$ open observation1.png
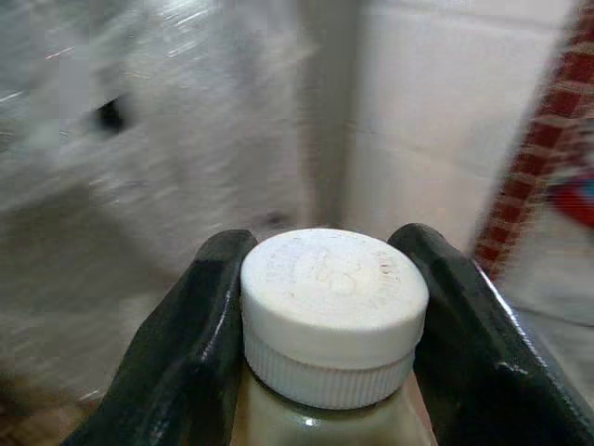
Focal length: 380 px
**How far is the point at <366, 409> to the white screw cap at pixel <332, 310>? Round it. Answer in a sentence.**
The estimated distance from the white screw cap at pixel <332, 310> to the point at <366, 409> is 2cm.

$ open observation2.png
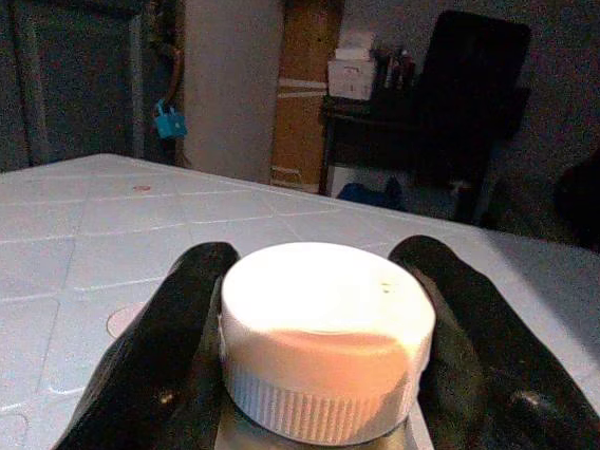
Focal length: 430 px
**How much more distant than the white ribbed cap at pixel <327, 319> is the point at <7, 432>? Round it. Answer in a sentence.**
Subtracting the depth of the white ribbed cap at pixel <327, 319> from that of the point at <7, 432> gives 14cm.

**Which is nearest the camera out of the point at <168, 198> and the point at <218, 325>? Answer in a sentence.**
From the camera's viewpoint, the closer of the point at <168, 198> and the point at <218, 325> is the point at <218, 325>.

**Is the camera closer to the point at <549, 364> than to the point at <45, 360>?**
yep

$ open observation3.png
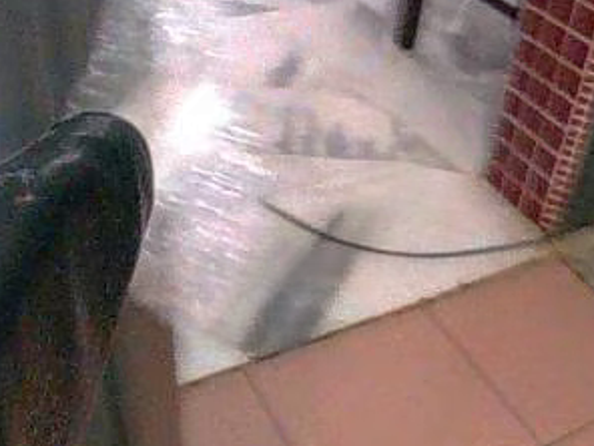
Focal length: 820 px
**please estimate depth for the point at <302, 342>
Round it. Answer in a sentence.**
Along the camera's viewing axis, the point at <302, 342> is 109cm out.

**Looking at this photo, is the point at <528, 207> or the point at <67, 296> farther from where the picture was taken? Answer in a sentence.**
Depth comparison of the point at <528, 207> and the point at <67, 296>: the farther is the point at <528, 207>.

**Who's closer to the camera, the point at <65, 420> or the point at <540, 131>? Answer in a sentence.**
Of the point at <65, 420> and the point at <540, 131>, the lower depth value goes to the point at <65, 420>.

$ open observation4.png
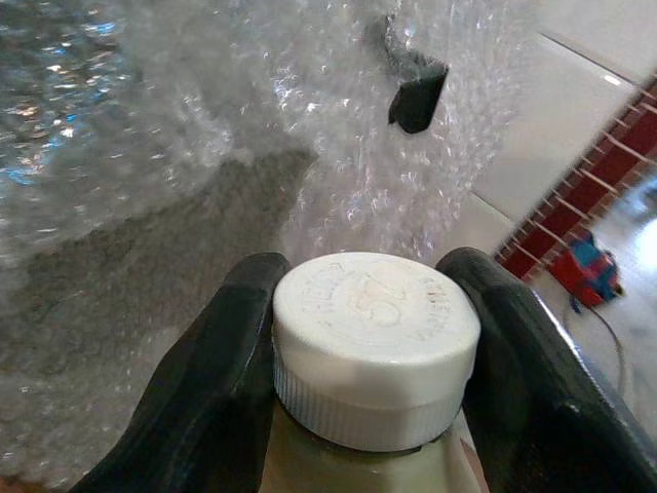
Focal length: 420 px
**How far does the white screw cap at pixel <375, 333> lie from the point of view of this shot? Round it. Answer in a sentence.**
From the lens, the white screw cap at pixel <375, 333> is about 7cm away.

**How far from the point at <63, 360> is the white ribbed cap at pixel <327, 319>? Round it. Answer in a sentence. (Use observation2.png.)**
Between the white ribbed cap at pixel <327, 319> and the point at <63, 360>, the distance is 25cm.

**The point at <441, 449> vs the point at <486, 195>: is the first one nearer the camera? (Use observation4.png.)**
yep

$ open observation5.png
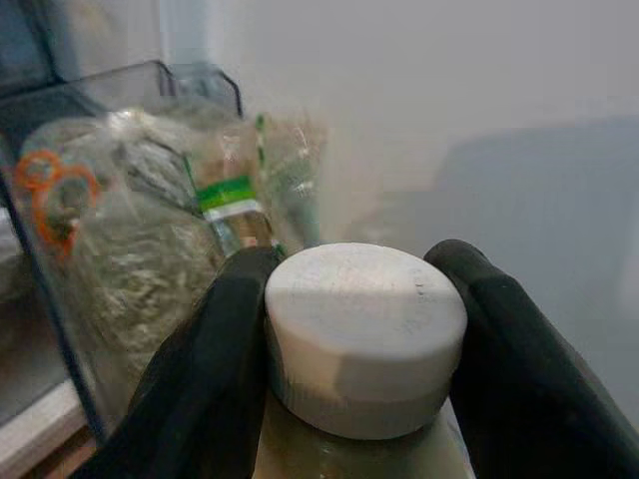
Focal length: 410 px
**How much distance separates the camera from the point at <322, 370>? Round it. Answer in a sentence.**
The camera sees the point at <322, 370> at a depth of 7cm.

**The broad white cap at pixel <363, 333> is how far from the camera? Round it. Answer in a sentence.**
From the viewpoint of this photo, the broad white cap at pixel <363, 333> is 7cm away.

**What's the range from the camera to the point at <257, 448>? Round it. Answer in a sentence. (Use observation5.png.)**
From where the picture was taken, the point at <257, 448> is about 8cm away.

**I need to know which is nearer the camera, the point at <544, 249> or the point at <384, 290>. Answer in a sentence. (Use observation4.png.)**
Looking at the point at <544, 249> and the point at <384, 290>, what sits nearer the lens is the point at <384, 290>.

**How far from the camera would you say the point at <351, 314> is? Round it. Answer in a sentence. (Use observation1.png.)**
The estimated depth of the point at <351, 314> from the camera is 6cm.

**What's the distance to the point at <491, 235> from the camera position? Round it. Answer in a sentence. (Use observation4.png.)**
In camera coordinates, the point at <491, 235> has a depth of 65cm.

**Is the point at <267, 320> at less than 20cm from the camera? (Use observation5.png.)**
yep

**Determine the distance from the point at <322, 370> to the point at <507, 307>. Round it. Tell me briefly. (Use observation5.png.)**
The point at <322, 370> and the point at <507, 307> are 3cm apart.

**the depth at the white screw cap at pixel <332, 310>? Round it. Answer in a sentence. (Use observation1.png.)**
The white screw cap at pixel <332, 310> sits 6cm from the camera.

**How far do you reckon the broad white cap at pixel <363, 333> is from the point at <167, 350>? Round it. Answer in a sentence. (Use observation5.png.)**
Measured point to point, the broad white cap at pixel <363, 333> and the point at <167, 350> are 3cm apart.

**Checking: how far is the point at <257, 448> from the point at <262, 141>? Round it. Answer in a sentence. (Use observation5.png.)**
Taking depth into account, the point at <257, 448> and the point at <262, 141> are 13cm apart.

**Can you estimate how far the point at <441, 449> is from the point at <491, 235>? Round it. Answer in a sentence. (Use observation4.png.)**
Going straight from the point at <491, 235> to the point at <441, 449> covers 63cm.

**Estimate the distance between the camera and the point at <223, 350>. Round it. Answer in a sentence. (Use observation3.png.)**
The photo places the point at <223, 350> at a depth of 108cm.

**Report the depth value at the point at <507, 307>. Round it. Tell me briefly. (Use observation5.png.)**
The point at <507, 307> is at a depth of 7cm.

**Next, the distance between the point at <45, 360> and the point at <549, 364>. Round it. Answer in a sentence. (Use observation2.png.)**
Measured in 3D, the distance from the point at <45, 360> to the point at <549, 364> is 27cm.

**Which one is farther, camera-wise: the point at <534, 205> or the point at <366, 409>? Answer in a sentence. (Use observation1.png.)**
Of the pair the point at <534, 205> and the point at <366, 409>, the one farther out is the point at <534, 205>.

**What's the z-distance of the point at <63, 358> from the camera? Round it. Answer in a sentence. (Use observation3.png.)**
The estimated depth of the point at <63, 358> from the camera is 8cm.

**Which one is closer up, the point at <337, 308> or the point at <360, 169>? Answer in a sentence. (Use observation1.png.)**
Out of the point at <337, 308> and the point at <360, 169>, closest to the camera is the point at <337, 308>.

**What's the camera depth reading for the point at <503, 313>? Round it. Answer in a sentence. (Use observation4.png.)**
The distance between the lens and the point at <503, 313> is 7cm.

